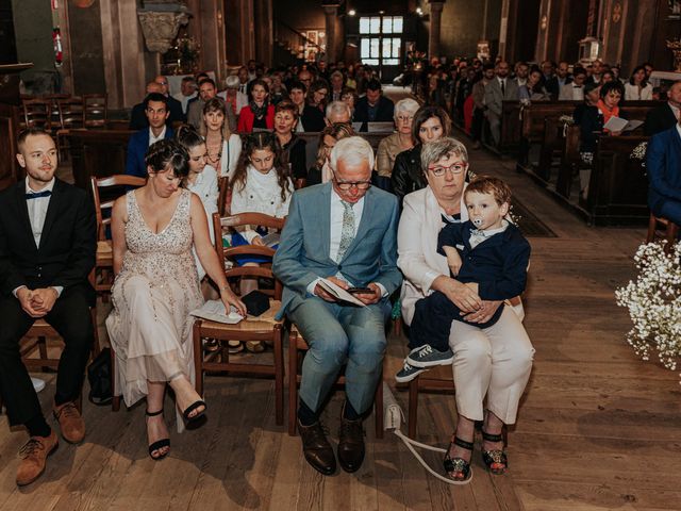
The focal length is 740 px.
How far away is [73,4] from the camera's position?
34.0ft

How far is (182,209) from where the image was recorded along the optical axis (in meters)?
3.56

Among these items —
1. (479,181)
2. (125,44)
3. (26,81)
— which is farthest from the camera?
(26,81)

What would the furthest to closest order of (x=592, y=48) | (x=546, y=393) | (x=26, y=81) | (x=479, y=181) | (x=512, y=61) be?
(x=512, y=61), (x=592, y=48), (x=26, y=81), (x=546, y=393), (x=479, y=181)

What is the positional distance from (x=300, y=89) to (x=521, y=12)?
18.5 m

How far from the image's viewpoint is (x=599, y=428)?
3625 millimetres

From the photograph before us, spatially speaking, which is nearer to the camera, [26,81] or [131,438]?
[131,438]

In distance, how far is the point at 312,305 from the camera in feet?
11.2

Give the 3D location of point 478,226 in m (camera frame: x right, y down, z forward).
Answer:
(0.59, -0.13, 3.17)

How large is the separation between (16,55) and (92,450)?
12.5 meters

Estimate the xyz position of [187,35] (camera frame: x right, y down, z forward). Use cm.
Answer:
(-320, -460, 1542)

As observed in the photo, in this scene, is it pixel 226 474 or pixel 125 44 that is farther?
pixel 125 44

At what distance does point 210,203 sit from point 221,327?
4.42 ft

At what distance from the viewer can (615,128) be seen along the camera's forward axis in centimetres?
801

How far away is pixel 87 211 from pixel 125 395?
941 mm

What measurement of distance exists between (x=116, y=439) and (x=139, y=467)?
0.30 meters

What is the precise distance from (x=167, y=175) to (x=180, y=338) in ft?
2.54

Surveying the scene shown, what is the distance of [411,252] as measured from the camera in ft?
11.4

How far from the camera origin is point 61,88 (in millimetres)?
13945

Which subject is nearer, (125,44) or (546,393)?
(546,393)

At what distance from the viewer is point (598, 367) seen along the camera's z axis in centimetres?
431

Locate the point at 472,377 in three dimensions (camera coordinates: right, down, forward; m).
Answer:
(0.56, 0.52, 3.12)

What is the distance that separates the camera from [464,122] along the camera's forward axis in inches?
630
